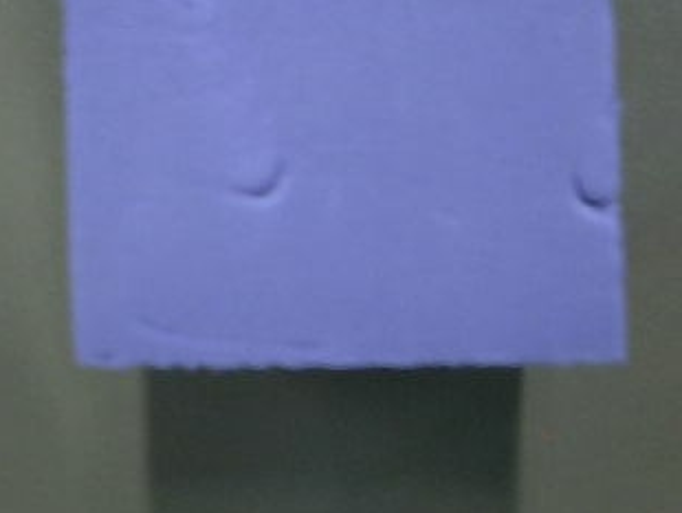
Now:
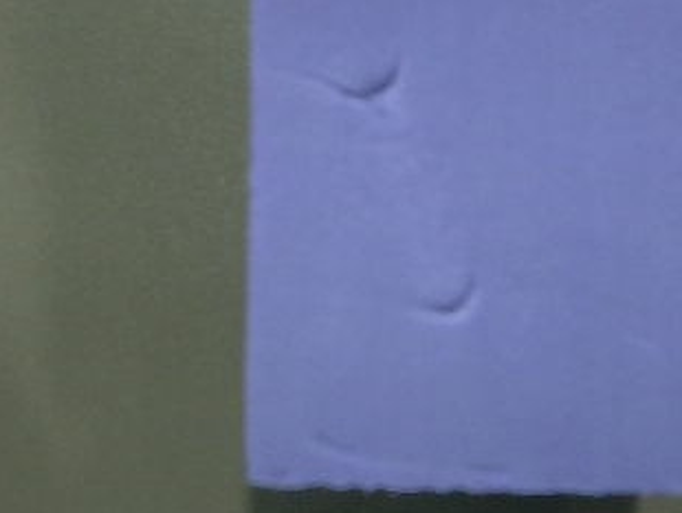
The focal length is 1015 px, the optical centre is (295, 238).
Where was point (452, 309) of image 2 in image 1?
[263, 192]
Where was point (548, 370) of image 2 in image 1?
[357, 248]
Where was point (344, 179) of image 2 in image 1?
[155, 70]
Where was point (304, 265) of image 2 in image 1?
[120, 155]
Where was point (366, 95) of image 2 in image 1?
out of view
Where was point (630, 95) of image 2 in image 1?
out of view
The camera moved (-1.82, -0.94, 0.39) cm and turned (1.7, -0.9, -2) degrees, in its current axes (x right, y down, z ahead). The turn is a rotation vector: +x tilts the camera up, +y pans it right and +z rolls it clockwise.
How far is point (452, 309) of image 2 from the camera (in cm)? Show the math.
Match in image 1: (263, 192)
Lens distortion: small
With the camera's turn undone = (263, 192) rotated by (-1.7, 0.9, 2) degrees = (280, 221)
Shift in x = 280 - 452 = -172 px
Pixels from centre = 280 - 295 = -15 px
Depth = (focal length * move right - pixels from centre * move ahead) / shift = (1015 * (-1.82) - (-15) * 0.39) / (-172) = (-1847.3 - (-5.85)) / (-172) = -1841.45 / (-172) = 10.7 cm
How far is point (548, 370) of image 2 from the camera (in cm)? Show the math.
Match in image 1: (357, 248)
Lens distortion: small
With the camera's turn undone = (357, 248) rotated by (-1.7, 0.9, 2) degrees = (372, 281)
Shift in x = 372 - 548 = -176 px
Pixels from centre = 372 - 295 = 77 px
Depth = (focal length * move right - pixels from centre * move ahead) / shift = (1015 * (-1.82) - 77 * 0.39) / (-176) = (-1847.3 - 30.03) / (-176) = -1877.33 / (-176) = 10.7 cm
